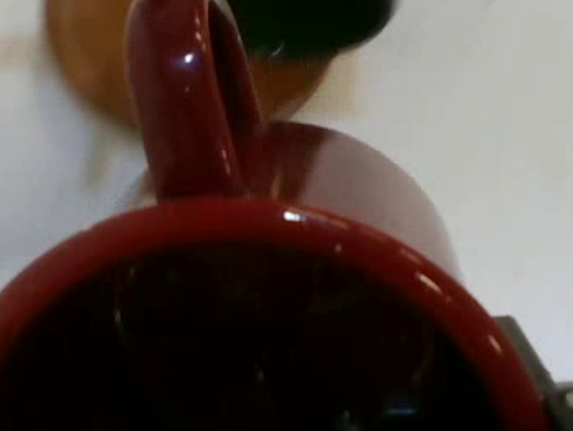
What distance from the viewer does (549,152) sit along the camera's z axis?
0.46m

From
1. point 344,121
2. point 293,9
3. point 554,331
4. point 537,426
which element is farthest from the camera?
point 344,121

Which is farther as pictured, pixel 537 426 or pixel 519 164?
pixel 519 164

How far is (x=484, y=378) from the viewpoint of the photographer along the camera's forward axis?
0.446 feet

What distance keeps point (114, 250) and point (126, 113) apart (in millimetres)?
347

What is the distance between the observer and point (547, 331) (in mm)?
431

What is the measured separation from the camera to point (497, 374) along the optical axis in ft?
0.44

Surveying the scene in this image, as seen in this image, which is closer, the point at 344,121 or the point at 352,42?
the point at 352,42

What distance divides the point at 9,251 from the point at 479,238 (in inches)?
8.60

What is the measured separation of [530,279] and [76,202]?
0.700ft

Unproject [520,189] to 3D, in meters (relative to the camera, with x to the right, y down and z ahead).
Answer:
(0.107, -0.012, 0.453)

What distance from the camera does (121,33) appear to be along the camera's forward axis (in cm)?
48.0

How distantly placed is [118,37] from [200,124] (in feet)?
1.17

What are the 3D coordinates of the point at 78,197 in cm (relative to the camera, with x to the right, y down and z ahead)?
(-9.9, -0.9, 47.7)

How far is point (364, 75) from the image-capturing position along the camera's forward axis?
18.89 inches

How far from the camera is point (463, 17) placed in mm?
483

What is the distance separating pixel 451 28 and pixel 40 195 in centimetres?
21.3

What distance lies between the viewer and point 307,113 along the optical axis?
1.563ft

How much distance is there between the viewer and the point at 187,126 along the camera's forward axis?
0.14 meters

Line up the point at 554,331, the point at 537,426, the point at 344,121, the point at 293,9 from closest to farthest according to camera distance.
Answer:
the point at 537,426
the point at 293,9
the point at 554,331
the point at 344,121

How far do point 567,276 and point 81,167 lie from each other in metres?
0.23

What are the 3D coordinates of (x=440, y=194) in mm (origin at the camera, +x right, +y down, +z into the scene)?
(70, -10, 456)

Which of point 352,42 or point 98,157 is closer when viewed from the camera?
point 352,42
